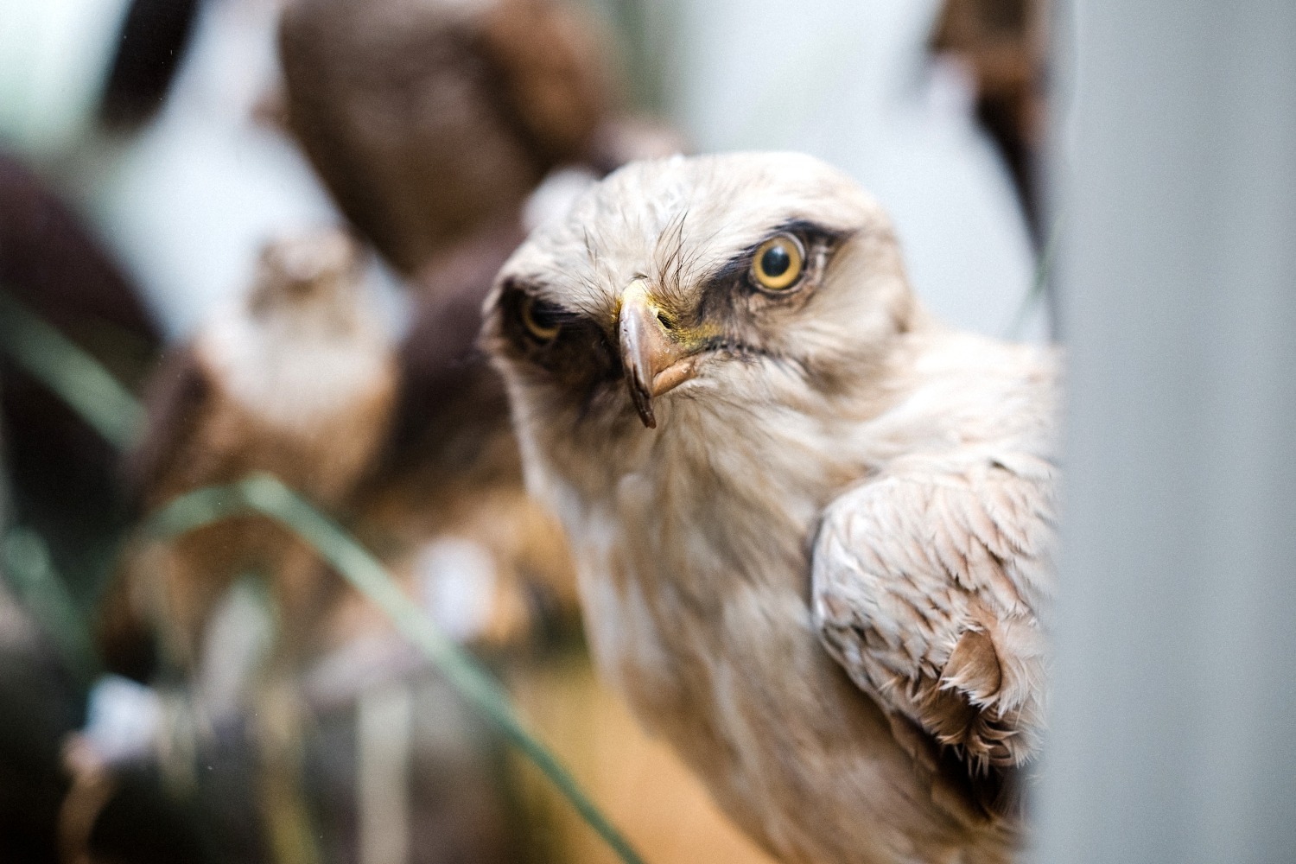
Need to know the nearer one: pixel (x=108, y=673) or pixel (x=975, y=483). Answer: Pixel (x=975, y=483)
Need to know the nearer one: pixel (x=814, y=74) or pixel (x=130, y=257). Answer: Pixel (x=814, y=74)
Would the bird of prey at (x=262, y=420) be more than 400 mm from the camera in this shot? Answer: Yes
What's the as-the-crow-flies distance from the bird of prey at (x=262, y=420) to pixel (x=108, y=673), in mm? Answer: 149 mm
Not the pixel distance, the real one: how far is pixel (x=975, y=483) from pixel (x=814, y=74), in mm? Answer: 141 mm
